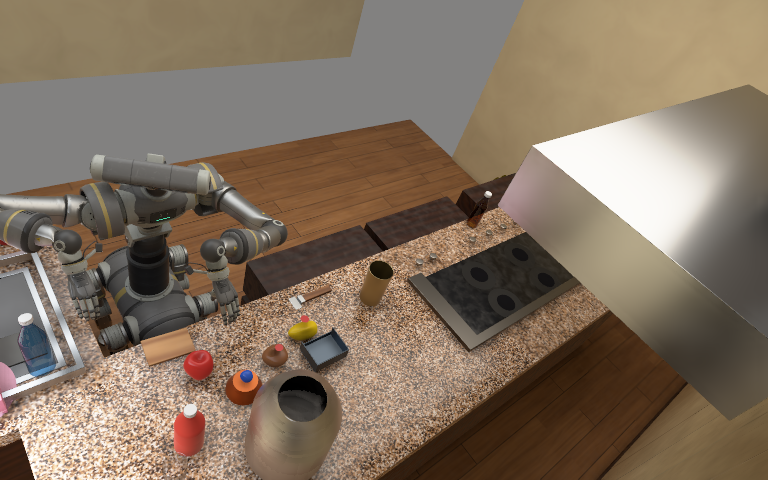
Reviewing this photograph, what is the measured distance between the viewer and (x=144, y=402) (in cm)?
156.4

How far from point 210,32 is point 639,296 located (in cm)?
445.6

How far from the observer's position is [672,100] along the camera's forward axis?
319.7cm

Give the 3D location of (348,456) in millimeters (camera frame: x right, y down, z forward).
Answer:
(-114, 695, 1625)

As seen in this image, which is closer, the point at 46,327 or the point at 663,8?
the point at 46,327

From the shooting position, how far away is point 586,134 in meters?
1.221

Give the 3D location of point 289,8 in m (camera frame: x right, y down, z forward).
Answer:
(-0.892, -2.186, 4.776)

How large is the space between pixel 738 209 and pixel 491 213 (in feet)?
5.310

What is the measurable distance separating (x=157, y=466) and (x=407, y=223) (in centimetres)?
166.9

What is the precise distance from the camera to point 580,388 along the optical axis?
10.740 feet

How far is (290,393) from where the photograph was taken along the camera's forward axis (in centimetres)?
163.1

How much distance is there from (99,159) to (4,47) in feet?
9.669

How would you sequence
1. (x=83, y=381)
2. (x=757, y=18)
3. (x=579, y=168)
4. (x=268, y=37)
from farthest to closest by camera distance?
(x=268, y=37)
(x=757, y=18)
(x=83, y=381)
(x=579, y=168)

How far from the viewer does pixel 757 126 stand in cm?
162.4

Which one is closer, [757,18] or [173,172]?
[173,172]

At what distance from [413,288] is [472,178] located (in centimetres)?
264.0

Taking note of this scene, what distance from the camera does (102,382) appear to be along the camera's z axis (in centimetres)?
157.1

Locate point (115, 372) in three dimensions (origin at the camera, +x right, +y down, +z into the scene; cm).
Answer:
(-85.1, 42.0, 160.3)

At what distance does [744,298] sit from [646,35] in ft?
9.401

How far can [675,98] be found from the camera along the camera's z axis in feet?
10.437

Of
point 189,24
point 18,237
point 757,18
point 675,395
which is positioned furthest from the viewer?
point 189,24

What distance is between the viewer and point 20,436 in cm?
144.8

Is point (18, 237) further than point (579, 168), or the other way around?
point (18, 237)
